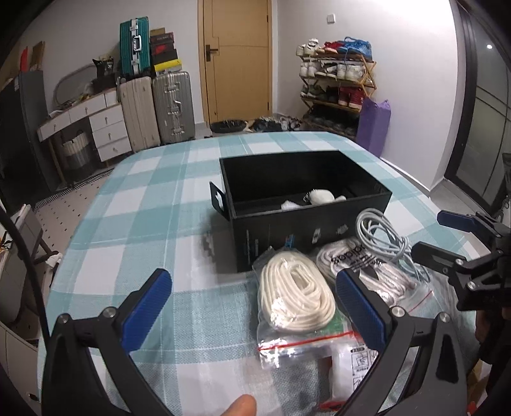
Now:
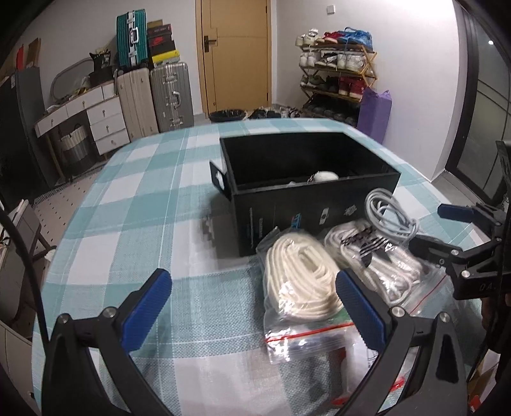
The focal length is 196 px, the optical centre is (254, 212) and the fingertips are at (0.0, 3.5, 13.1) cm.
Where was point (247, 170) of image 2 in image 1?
[246, 189]
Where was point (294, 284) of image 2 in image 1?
[285, 299]
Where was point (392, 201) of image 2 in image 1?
[383, 220]
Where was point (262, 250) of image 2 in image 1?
[258, 267]
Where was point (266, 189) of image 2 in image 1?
[261, 214]
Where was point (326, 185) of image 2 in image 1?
[318, 208]
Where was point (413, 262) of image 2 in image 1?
[399, 279]
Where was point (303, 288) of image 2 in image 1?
[293, 303]
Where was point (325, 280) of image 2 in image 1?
[314, 296]
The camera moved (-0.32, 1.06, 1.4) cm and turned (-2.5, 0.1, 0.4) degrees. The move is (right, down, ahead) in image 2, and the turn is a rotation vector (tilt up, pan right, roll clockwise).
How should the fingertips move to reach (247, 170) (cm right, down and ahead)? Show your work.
Same point in image 1: (246, 189)
Lens distortion: small
With the camera's turn undone = (246, 189) rotated by (2.5, -0.1, -0.4) degrees = (245, 180)
Parallax in y = 180 - 170 = 10 px
Pixels from centre = 180 - 212 = -32 px
Depth = (focal length × move down - pixels from centre × move ahead) / parallax = (196 × 1.06 - (-32) × 1.4) / 10 = (207.76 - (-44.8)) / 10 = 252.56 / 10 = 25.3 cm
Right of the camera = (x - centre x) × depth / focal length = (247 - 254) × 25.3 / 196 = -0.9 cm
Down from the camera = (y - centre y) × depth / focal length = (170 - 212) × 25.3 / 196 = -5.4 cm
From the fingertips = (right, down, depth) - fingertips = (-0.9, -5.4, 25.3) - (0.0, 3.5, 13.1) = (-0.9, -8.9, 12.2) cm
Would the fingertips close on that exact spot? no
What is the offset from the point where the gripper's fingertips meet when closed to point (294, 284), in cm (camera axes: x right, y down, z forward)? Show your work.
Same point in image 1: (285, 299)
Lens distortion: small
With the camera's turn undone = (285, 299) rotated by (2.5, -0.1, -0.4) degrees = (285, 289)
Parallax in x = 285 - 294 = -9 px, too small to triangulate
Estimated depth ≈ 11.9 cm
Right of the camera ≈ 2.6 cm
Down from the camera ≈ 4.6 cm
From the fingertips = (right, down, depth) - fingertips = (2.6, 4.6, 11.9) - (0.0, 3.5, 13.1) = (2.6, 1.1, -1.2) cm
Would the fingertips close on that exact spot? maybe
